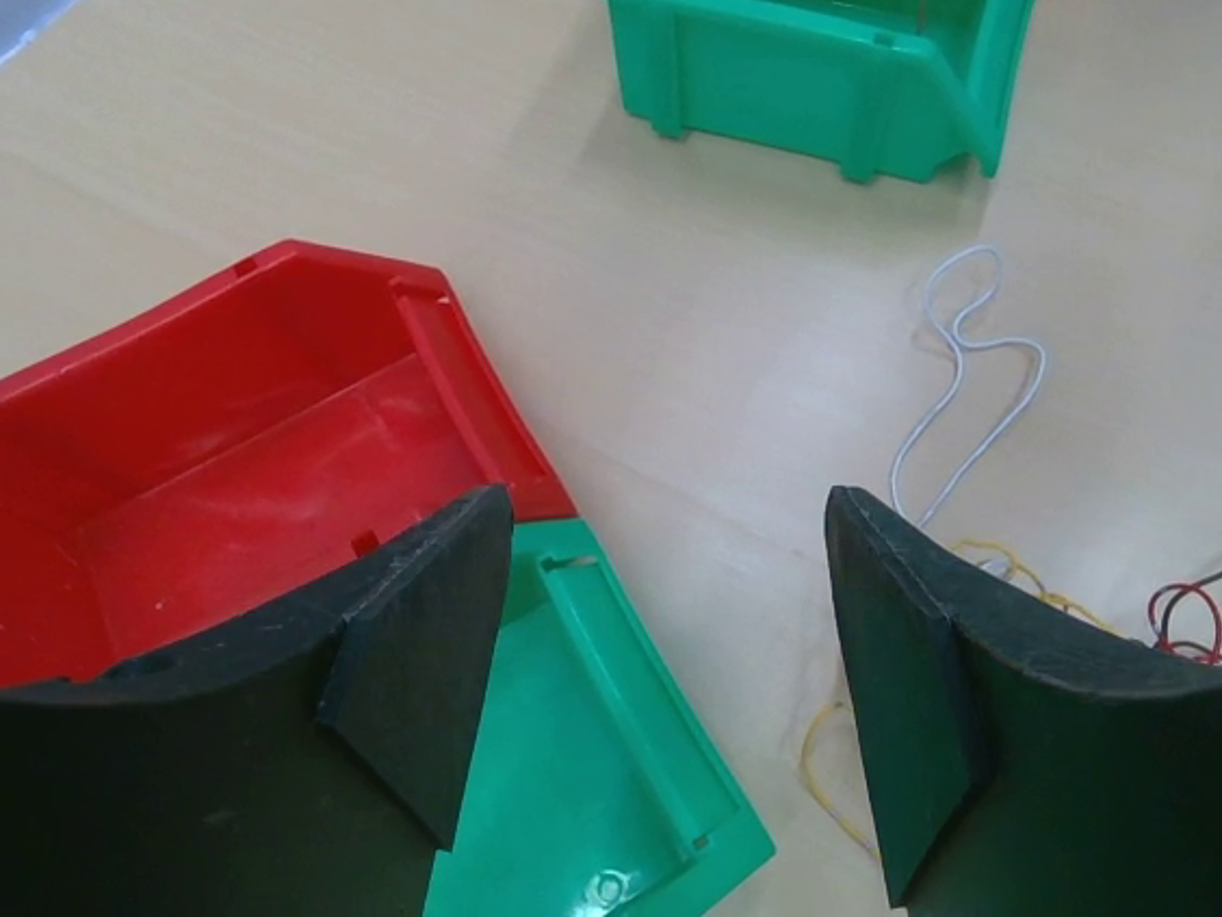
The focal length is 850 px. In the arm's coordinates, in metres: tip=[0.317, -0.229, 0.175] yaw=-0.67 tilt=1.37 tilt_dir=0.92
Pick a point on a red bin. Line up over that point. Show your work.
Red bin: at (263, 465)
Spot straight below the gripper: (714, 672)
Offset right in the picture ≈ -0.176 m
Offset up in the picture ≈ 0.079 m
Picture right, in the arm's axes = (cos(yaw), sin(yaw)) = (cos(-0.67), sin(-0.67)) = (0.784, -0.621)
Picture up, in the arm's axes = (-sin(yaw), cos(yaw)) = (0.621, 0.784)
Move = offset right × picture right + offset up × picture up = -0.176 × (0.784, -0.621) + 0.079 × (0.621, 0.784) = (-0.089, 0.171) m
New position = tip + move = (0.317, -0.229) + (-0.089, 0.171) = (0.228, -0.058) m
Distance to move = √((-0.089)² + 0.171²) = 0.193 m
Already lined up (within 0.02 m)? 0.193 ≥ 0.02, so no
